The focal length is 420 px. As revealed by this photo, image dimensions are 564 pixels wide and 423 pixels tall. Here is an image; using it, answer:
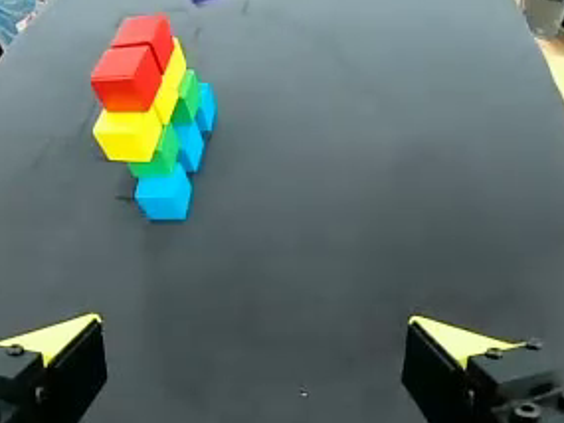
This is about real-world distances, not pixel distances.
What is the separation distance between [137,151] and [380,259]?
17.2cm

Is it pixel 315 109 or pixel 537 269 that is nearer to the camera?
pixel 537 269

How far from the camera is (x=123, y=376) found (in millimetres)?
242

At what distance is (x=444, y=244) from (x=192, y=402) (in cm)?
19.4

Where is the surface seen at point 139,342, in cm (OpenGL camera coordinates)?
(-9.2, -8.9, -25.5)

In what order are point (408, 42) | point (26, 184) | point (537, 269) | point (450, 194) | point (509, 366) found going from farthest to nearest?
point (408, 42) > point (26, 184) > point (450, 194) > point (537, 269) > point (509, 366)

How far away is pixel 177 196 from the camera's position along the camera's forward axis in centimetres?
28.3

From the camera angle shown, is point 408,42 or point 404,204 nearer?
point 404,204

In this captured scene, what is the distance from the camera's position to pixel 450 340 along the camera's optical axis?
0.10 m

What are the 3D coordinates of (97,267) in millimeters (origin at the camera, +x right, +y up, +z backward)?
(-135, -44, -285)

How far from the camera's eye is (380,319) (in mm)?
252

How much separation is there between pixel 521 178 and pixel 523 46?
0.625 ft

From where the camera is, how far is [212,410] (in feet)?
0.75

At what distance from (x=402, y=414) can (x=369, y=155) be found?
192mm

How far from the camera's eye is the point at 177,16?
447mm

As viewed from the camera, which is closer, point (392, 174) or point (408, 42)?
point (392, 174)

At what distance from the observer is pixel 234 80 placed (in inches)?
14.81

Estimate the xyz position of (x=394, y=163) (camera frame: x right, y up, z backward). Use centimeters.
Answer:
(8.7, 3.6, -31.2)

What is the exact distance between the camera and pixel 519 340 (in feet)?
0.76

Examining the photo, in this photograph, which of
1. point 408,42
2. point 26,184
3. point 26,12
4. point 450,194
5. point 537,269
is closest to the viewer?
point 537,269

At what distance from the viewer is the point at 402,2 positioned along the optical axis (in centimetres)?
42.8

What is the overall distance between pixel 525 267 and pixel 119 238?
0.30 meters

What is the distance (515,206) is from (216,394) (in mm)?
248
